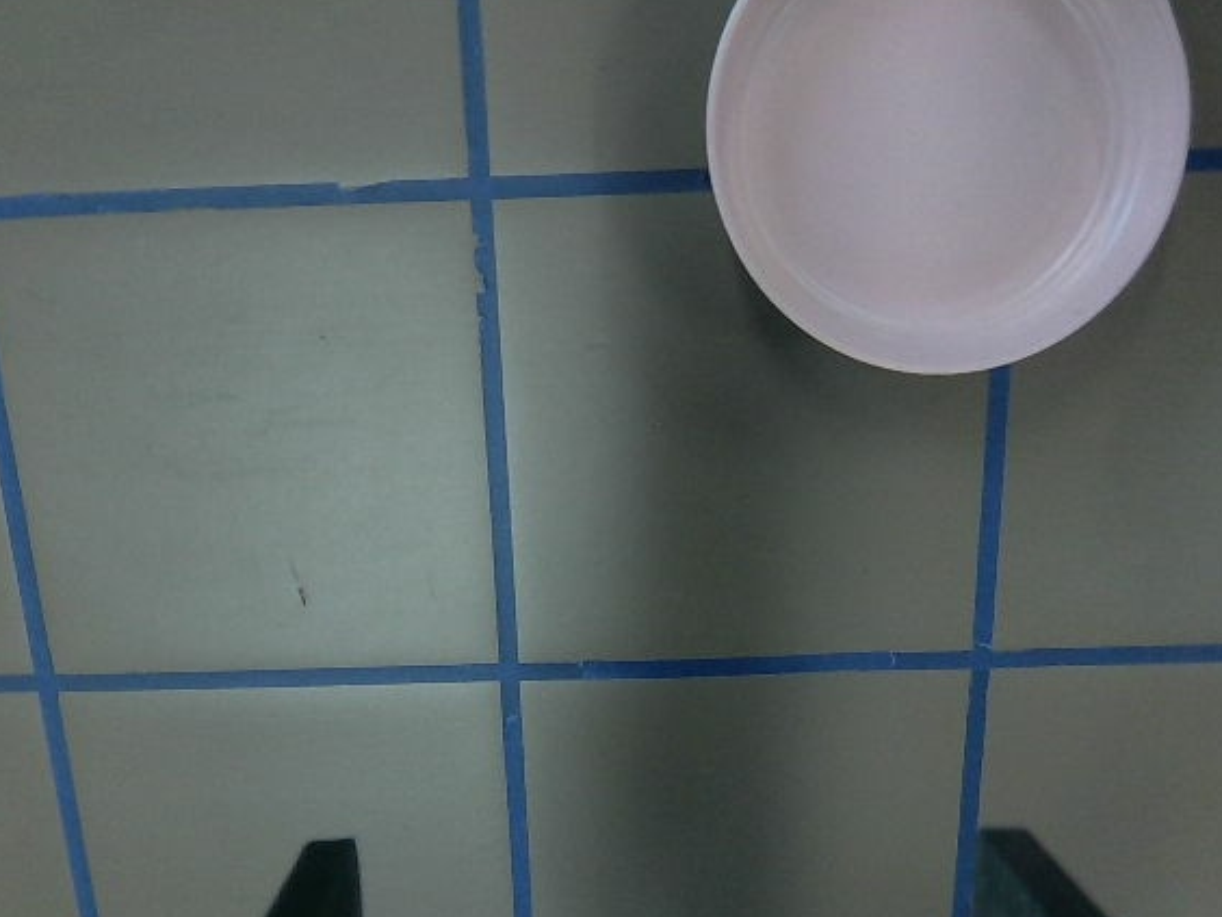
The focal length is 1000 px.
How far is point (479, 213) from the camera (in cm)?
46.3
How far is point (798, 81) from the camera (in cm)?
43.5
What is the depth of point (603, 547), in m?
0.504
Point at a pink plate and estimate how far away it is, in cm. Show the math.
Location: (950, 157)
Opposite edges: (709, 173), (1184, 173)
Apparent size = 1184 - 709 = 475 px
Physical size: about 20.2 cm
Distance from the camera = focal length * physical size / apparent size = 1000 * 20.2 / 475 = 42.5 cm
